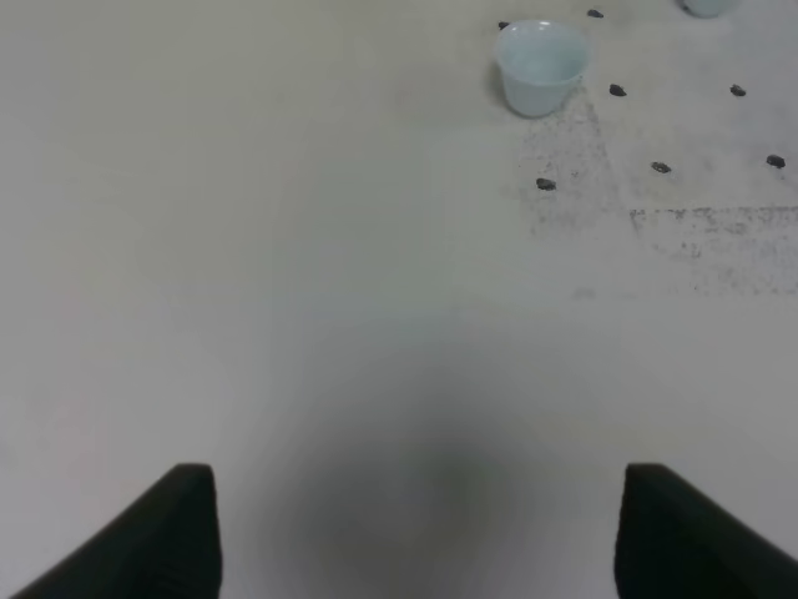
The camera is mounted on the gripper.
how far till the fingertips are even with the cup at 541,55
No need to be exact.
Approx. 0.39 m.
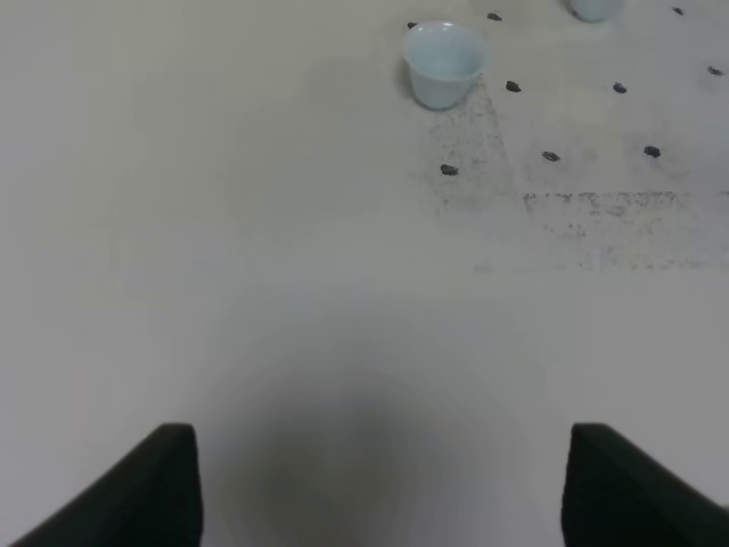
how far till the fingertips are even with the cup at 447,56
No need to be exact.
Approx. 0.39 m.
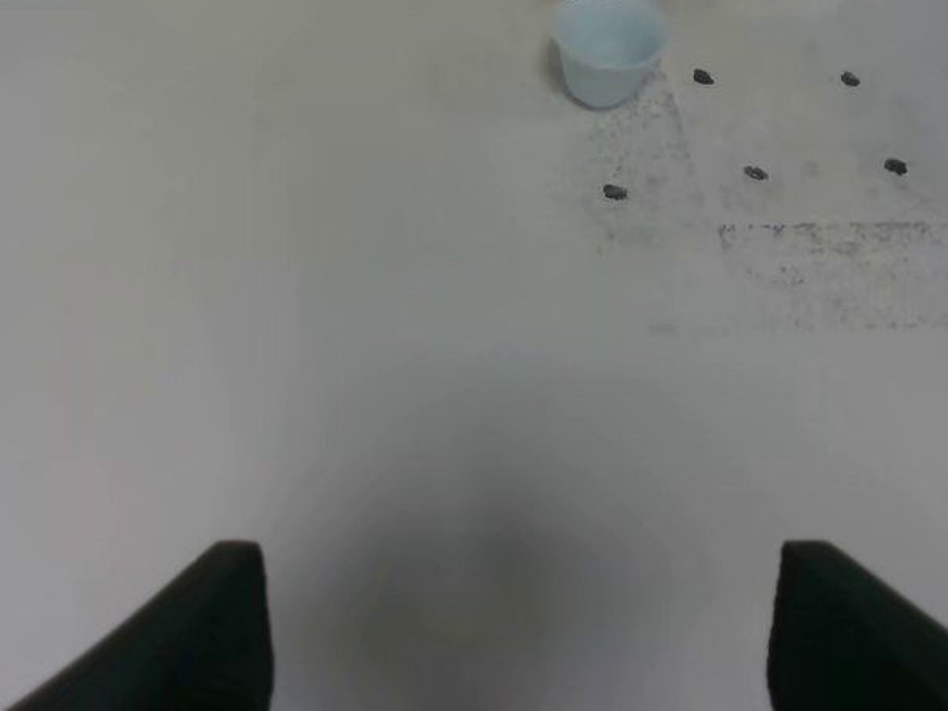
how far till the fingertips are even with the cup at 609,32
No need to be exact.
Approx. 0.39 m.
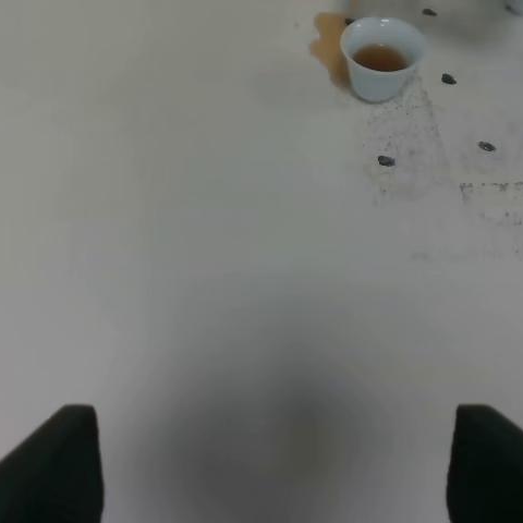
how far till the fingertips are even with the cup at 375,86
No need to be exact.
Approx. 0.36 m.
